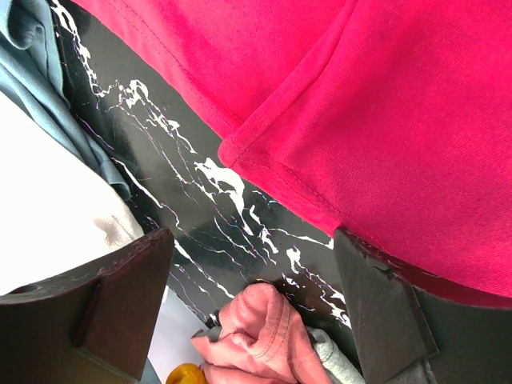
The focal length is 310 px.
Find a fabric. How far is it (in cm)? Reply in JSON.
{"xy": [340, 370], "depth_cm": 20.3}
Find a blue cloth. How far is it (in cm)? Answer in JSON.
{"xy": [30, 71], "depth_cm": 23.6}
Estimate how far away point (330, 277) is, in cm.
17.7
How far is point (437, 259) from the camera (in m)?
0.124
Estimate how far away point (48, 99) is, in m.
0.243
